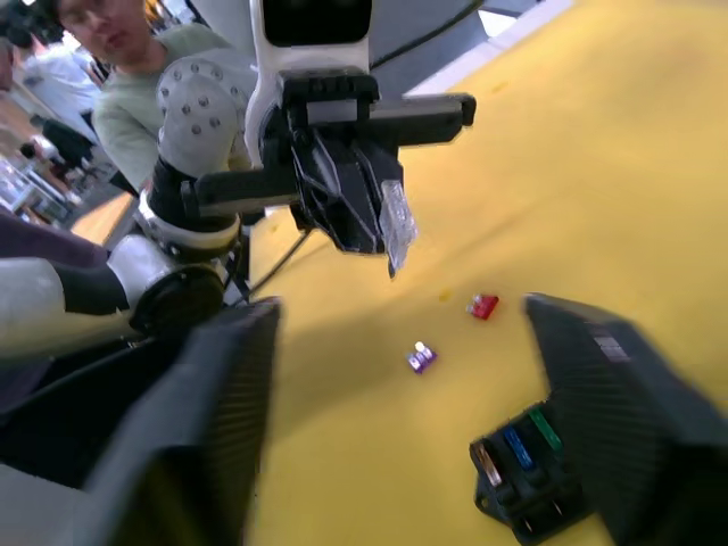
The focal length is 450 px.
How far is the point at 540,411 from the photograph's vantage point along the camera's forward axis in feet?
0.67

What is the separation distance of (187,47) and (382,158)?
984 mm

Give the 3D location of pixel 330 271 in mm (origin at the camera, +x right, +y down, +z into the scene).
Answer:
(-32, 0, 434)

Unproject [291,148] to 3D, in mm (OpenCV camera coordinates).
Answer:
(-28, -48, 173)

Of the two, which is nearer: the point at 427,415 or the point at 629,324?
the point at 629,324

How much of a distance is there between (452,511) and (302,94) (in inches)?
8.41

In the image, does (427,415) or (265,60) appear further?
(427,415)

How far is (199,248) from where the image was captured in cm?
30.8

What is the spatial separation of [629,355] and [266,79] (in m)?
0.17

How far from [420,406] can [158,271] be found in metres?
0.20

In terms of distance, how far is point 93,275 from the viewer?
307 mm

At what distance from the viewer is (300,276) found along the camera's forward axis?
454 millimetres

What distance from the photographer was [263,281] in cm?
48.3

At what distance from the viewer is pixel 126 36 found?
35.09 inches

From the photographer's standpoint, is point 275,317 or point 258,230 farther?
point 258,230

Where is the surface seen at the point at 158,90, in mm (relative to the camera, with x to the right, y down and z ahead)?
(-118, -105, 253)

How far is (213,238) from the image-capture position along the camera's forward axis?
1.016 feet

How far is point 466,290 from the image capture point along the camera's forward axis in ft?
1.06

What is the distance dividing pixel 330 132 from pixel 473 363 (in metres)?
0.18

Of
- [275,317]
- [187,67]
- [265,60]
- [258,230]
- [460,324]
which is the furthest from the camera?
[258,230]

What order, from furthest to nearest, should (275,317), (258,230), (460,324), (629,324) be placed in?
(258,230) → (460,324) → (275,317) → (629,324)

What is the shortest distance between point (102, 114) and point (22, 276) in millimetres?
825

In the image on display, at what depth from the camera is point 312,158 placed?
16.0 centimetres
